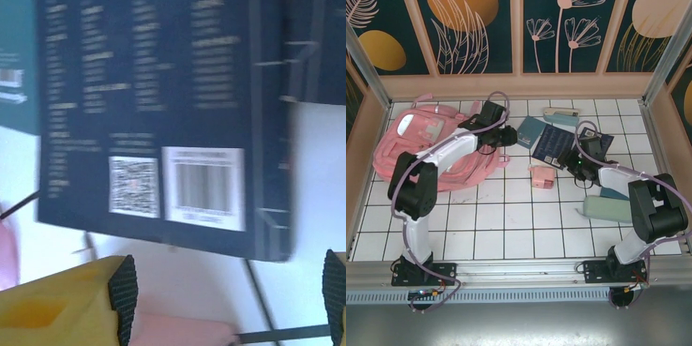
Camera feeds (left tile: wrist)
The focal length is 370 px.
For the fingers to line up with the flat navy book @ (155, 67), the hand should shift 2.8 centimetres to the left.
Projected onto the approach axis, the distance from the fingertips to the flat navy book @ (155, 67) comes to 7.5 centimetres.
